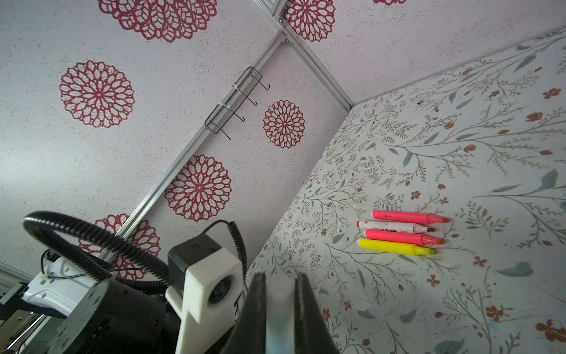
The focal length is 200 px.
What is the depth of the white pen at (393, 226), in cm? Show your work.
Physical size ≈ 12.5 cm
Opposite edges: (356, 223), (434, 230)
Size in pixels = √((434 - 356)² + (230 - 223)²) = 78 px
Depth = focal length · physical size / size in pixels = 200 · 12.5 / 78 = 32.1 cm
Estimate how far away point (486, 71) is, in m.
0.383
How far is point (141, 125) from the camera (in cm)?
59.2
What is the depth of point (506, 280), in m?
0.208
